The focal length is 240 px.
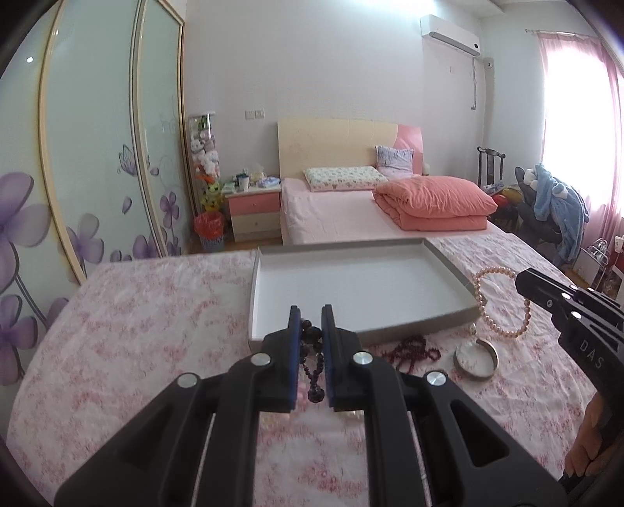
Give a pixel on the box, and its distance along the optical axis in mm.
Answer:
(448, 317), 267 mm

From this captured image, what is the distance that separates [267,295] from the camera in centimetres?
35.5

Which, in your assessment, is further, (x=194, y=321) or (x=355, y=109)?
(x=355, y=109)

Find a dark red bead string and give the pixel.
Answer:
(413, 348)

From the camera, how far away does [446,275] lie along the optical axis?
0.375 metres

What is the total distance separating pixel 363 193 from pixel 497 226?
1.552 metres

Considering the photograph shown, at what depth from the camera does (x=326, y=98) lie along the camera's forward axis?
6.296 feet

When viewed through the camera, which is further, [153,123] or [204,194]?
[204,194]

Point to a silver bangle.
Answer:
(477, 356)

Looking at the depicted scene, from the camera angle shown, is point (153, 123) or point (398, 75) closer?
point (153, 123)

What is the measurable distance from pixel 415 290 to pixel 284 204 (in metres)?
1.500

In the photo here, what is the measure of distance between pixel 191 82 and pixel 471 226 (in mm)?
2566

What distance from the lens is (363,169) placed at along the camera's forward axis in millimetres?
2085

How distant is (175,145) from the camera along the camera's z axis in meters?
1.669

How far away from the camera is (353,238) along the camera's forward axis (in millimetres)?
1193

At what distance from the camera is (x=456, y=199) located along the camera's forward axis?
117.6cm

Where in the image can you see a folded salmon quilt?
(433,200)

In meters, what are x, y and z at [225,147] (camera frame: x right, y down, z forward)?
(-0.804, -1.006, 1.995)

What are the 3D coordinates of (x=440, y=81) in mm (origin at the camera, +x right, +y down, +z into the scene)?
(1472, -1974, 1902)

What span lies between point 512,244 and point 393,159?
1832 millimetres

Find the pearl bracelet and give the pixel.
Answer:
(481, 304)

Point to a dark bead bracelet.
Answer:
(313,364)

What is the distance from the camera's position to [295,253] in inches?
16.89
